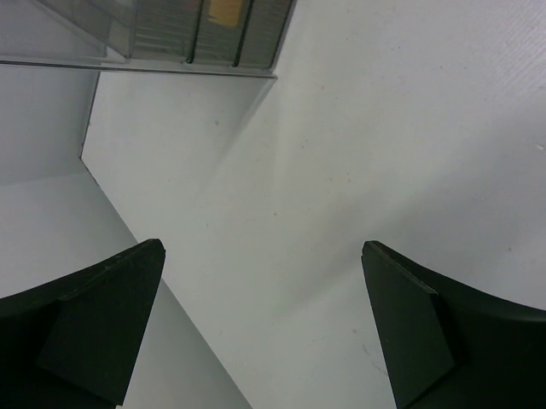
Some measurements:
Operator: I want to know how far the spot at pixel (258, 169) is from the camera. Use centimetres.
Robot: 37.9cm
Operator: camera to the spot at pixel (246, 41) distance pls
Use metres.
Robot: 0.281m
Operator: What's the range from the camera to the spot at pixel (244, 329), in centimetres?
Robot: 47.1cm
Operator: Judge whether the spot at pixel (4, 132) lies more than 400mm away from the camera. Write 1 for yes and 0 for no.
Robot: 1
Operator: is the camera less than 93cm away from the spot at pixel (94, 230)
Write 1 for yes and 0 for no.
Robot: 1
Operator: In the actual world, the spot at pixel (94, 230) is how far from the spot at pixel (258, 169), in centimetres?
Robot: 47.0cm
